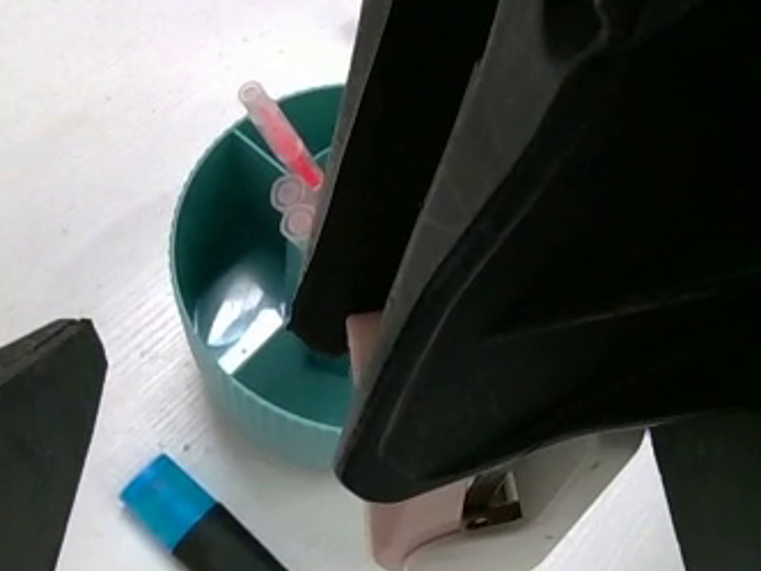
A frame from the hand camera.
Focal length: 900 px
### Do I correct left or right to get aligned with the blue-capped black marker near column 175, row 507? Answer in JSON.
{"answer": "left"}

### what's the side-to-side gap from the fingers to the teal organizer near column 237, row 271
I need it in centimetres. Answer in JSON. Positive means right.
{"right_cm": -6.8}

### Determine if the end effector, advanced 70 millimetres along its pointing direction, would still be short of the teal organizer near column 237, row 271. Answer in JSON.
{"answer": true}

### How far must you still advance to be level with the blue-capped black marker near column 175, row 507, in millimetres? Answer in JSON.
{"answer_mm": 63}

